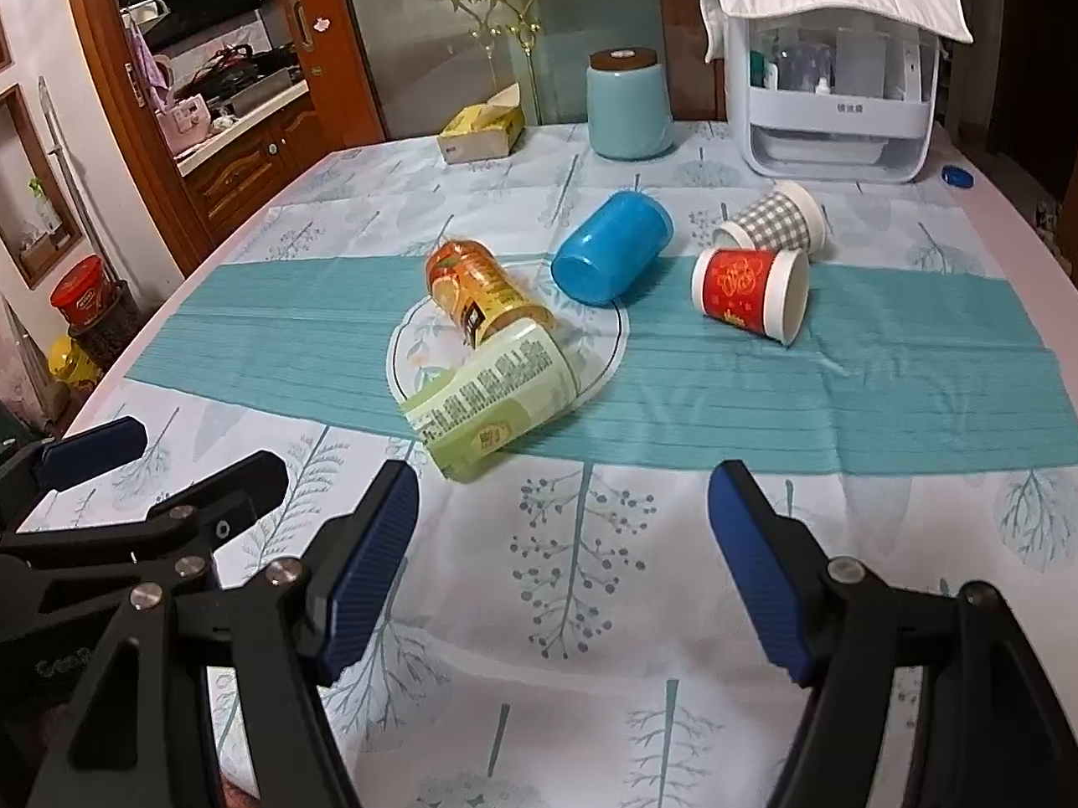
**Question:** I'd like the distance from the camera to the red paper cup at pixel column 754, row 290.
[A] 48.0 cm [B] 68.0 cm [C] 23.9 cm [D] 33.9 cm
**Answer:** D

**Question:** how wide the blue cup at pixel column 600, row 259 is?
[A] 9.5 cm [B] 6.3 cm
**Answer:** B

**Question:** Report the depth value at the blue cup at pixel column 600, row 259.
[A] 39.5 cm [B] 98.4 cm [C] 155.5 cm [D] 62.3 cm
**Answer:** A

